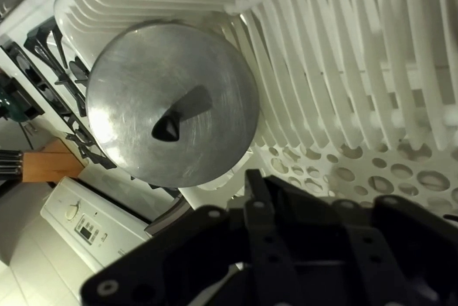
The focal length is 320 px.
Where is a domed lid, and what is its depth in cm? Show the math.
Location: (173, 105)
Endpoints: (87, 88), (257, 122)
Apparent size = √((257 - 87)² + (122 - 88)²) = 173 px
True size ≈ 15.2 cm
Depth = focal length · true size / apparent size = 320 · 15.2 / 173 = 28.1 cm
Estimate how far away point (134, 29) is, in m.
0.254
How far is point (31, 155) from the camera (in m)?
1.246
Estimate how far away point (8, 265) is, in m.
1.138
